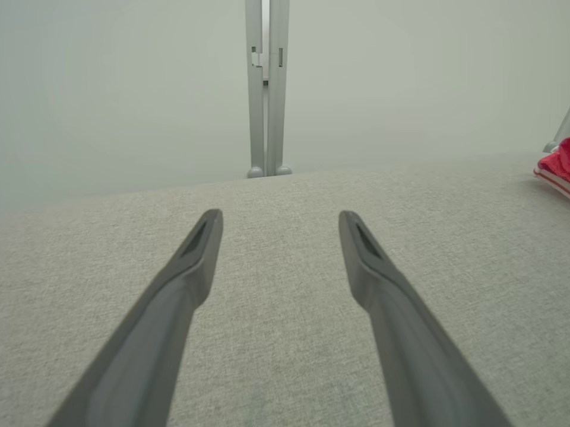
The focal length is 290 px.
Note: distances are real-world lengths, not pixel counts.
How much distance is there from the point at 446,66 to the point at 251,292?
742mm

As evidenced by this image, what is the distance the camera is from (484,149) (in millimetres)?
866

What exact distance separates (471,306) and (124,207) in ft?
1.130

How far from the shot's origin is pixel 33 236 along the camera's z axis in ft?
0.887

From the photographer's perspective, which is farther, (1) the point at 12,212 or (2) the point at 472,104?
(2) the point at 472,104

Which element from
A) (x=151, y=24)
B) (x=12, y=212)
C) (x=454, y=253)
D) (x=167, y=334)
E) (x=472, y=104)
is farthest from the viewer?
(x=472, y=104)

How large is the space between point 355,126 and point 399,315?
69.7 centimetres

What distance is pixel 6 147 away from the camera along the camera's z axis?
1.716 feet

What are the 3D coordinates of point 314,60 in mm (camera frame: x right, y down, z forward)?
(63, -322, 595)

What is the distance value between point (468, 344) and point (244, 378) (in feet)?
0.478

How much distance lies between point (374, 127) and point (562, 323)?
594mm

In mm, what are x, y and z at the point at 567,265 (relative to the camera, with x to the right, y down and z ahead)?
(250, 47, 258)

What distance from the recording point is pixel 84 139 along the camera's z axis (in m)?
0.559

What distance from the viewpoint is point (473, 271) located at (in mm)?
247

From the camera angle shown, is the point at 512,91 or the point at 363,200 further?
the point at 512,91

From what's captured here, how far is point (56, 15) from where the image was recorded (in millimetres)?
439

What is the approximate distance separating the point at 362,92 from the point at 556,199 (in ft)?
1.409

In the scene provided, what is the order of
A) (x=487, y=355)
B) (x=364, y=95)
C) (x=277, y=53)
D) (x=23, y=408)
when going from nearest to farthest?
(x=23, y=408) < (x=487, y=355) < (x=277, y=53) < (x=364, y=95)

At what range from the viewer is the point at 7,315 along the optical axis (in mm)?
195

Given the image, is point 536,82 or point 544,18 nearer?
point 544,18

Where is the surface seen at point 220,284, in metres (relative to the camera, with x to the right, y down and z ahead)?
(-0.050, 0.055, 0.224)

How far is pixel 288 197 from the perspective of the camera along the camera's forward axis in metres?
0.342

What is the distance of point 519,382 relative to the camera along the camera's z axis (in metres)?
0.176
